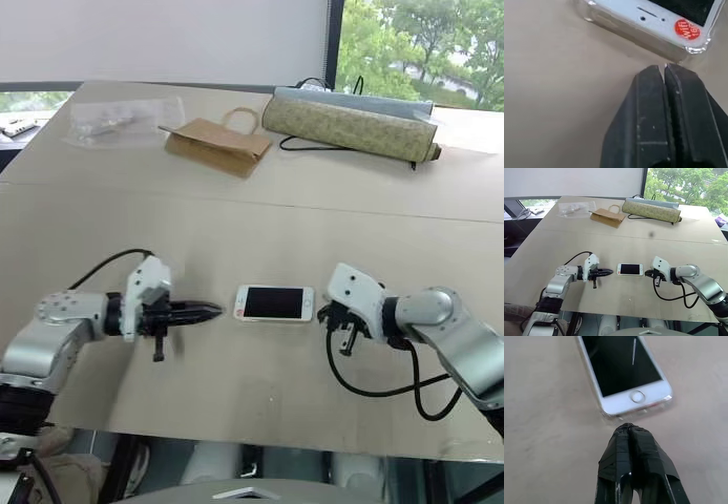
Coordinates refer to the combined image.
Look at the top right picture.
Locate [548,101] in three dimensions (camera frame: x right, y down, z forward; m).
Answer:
(-0.021, 0.006, 0.095)

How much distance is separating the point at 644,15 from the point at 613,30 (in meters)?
0.01

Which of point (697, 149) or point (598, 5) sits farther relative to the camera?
point (598, 5)

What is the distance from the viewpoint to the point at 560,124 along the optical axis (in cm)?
9.1

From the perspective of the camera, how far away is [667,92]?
3.08 inches

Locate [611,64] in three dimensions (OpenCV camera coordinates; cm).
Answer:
(-0.2, -0.7, 10.9)

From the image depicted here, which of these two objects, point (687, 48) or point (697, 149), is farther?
point (687, 48)

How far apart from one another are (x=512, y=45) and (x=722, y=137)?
0.08 m

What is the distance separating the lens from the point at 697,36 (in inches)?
4.38

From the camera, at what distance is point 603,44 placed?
113mm

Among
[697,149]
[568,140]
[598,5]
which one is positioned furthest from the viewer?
[598,5]

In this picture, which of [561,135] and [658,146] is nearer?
[658,146]

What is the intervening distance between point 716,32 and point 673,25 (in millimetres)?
30

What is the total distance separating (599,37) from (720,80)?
52mm

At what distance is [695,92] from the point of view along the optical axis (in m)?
0.07

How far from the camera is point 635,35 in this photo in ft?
0.37

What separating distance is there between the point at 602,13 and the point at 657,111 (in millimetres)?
57

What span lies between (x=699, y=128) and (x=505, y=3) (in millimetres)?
88

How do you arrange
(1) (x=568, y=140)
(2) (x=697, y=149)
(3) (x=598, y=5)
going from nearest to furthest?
(2) (x=697, y=149) → (1) (x=568, y=140) → (3) (x=598, y=5)

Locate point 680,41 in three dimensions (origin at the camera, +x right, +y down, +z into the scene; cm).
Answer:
(2.5, -1.6, 10.9)

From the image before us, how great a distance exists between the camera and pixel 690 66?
4.63 inches

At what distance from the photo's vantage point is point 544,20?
0.11m

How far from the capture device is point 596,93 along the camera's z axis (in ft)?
0.33
